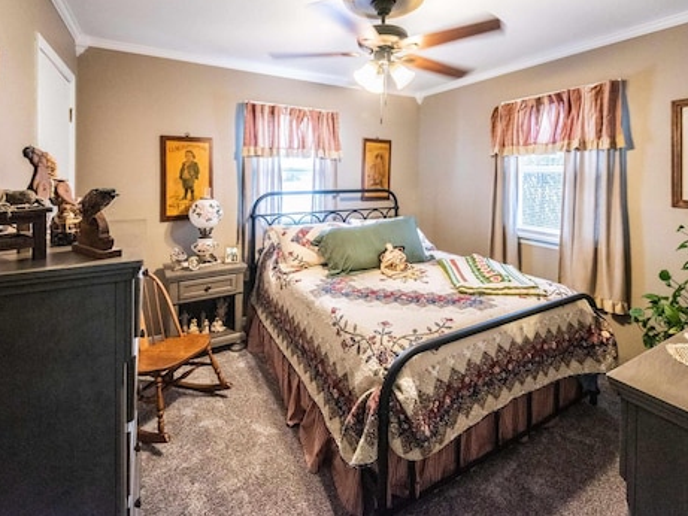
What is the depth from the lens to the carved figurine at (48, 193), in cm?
140.5
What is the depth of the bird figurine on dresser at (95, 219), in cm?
110.2
